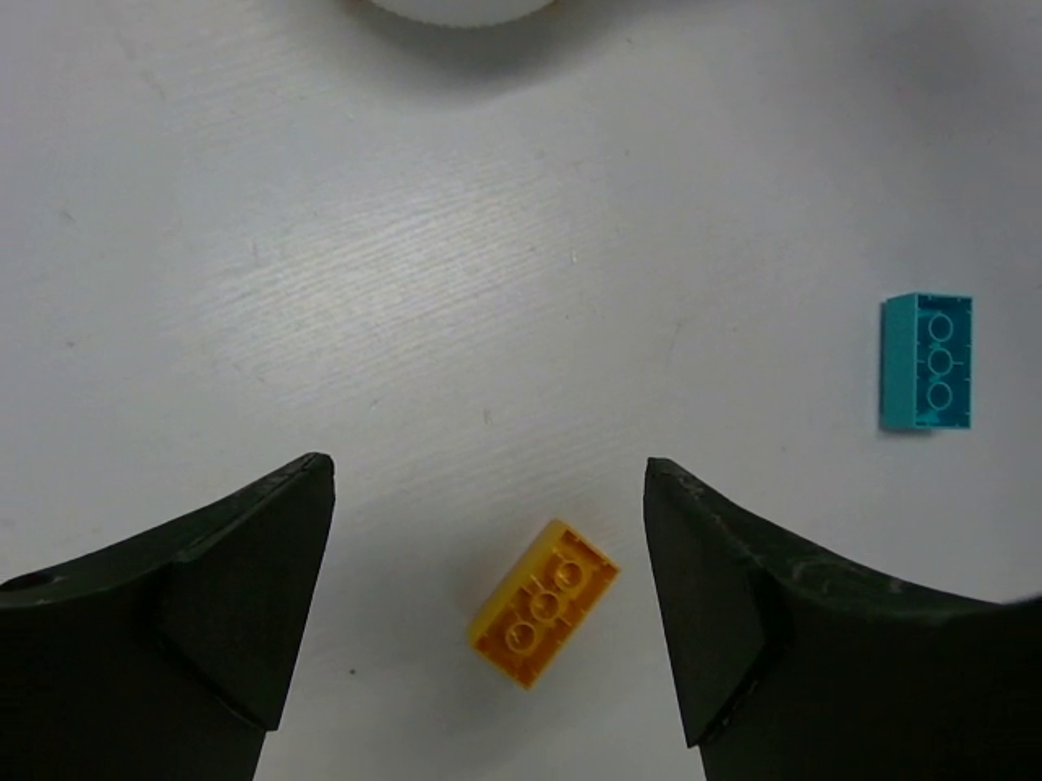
How wide must the gripper open to fit around the orange-yellow lego at column 546, row 604 (cm)? 3.6
Along the viewing direction, how far away is the orange-yellow lego at column 546, row 604 (cm)? 26.9
How much distance separates the camera from the cyan lego at column 928, row 363 (cm)? 29.7
